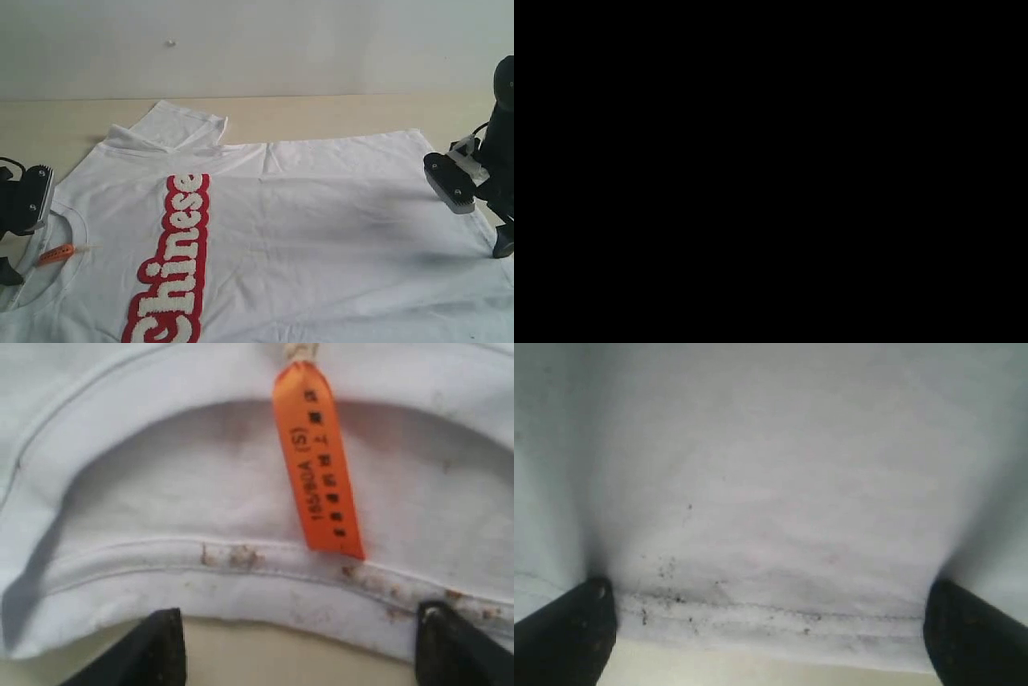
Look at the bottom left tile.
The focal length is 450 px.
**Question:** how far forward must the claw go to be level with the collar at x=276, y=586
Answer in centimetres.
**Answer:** 1.0 cm

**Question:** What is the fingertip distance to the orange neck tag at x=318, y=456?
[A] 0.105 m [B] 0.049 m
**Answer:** B

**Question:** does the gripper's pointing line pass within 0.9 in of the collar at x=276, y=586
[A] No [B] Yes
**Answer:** B

